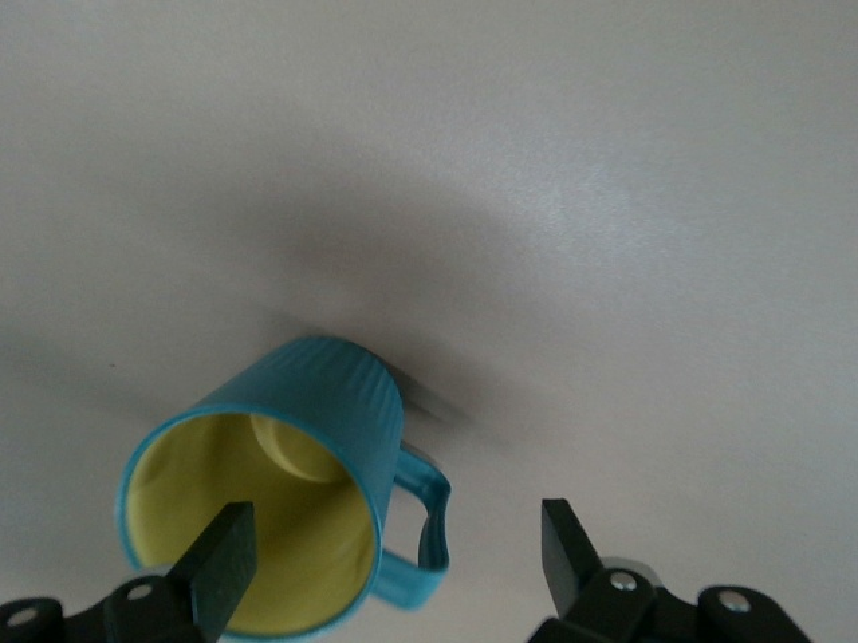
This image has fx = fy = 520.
Question: Please give the horizontal and the vertical move that line up the jaws with the cup at column 323, row 402. Give it in cm. Digits only. Positive means left and up.
Answer: [+2.5, +3.3]

Question: Give me the range from the camera to the cup at column 323, row 402. Give it in cm. Digits only.
Answer: 17.1

